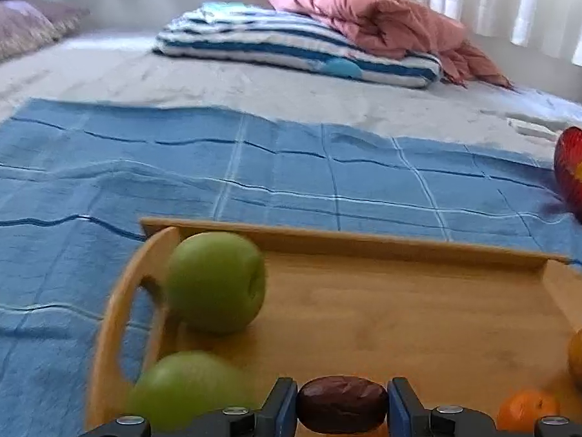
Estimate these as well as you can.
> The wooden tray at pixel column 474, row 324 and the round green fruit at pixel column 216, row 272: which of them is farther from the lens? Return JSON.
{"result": "wooden tray"}
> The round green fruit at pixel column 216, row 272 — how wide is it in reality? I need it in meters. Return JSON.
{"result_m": 0.058}
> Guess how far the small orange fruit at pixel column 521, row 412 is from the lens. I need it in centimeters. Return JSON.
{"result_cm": 23.5}
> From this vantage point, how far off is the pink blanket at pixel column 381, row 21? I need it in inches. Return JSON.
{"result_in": 41.1}
